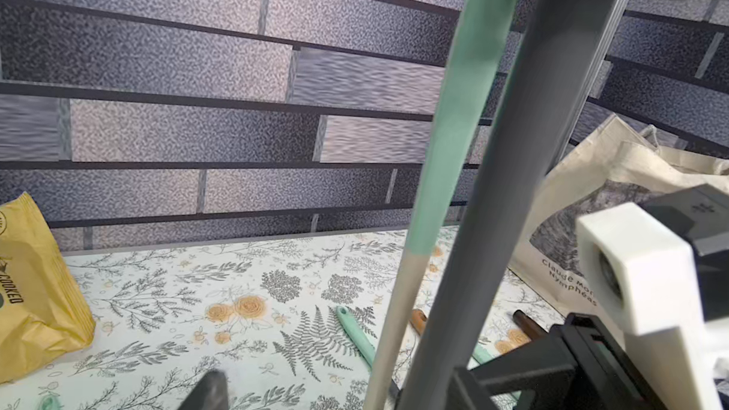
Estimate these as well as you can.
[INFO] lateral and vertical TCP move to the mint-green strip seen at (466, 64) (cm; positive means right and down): [4.8, -5.1]
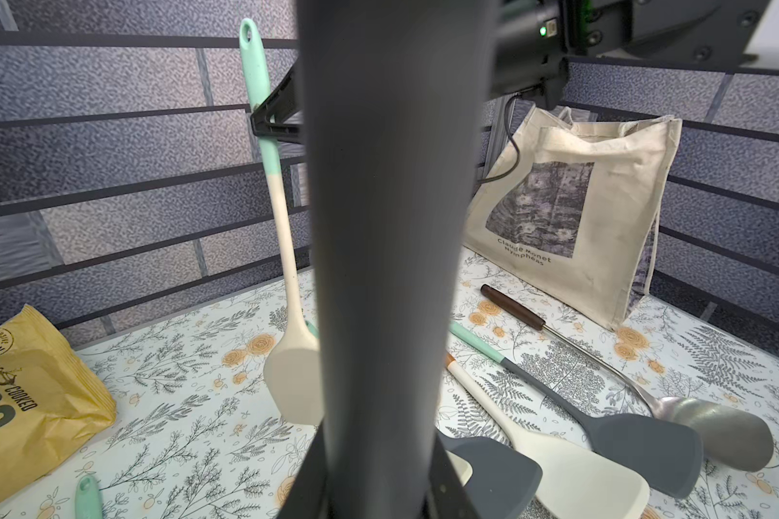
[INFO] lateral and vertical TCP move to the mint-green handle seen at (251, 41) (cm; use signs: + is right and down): [-8.1, -9.8]
